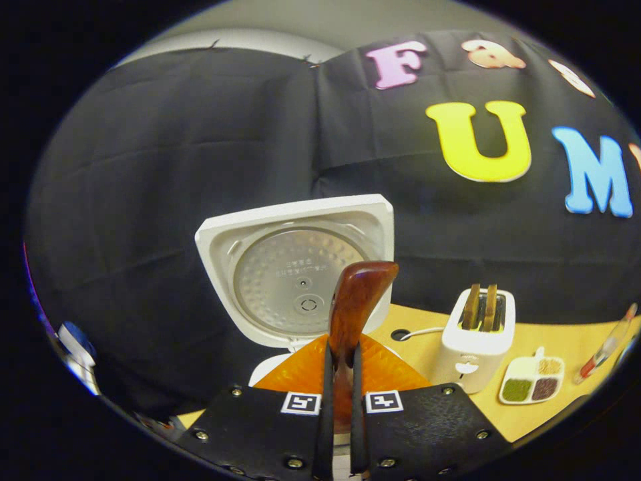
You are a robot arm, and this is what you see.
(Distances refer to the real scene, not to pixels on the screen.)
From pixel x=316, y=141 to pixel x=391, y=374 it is 1.122m.
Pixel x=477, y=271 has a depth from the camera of 0.576m.
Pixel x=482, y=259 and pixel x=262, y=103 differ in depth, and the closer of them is pixel x=482, y=259.
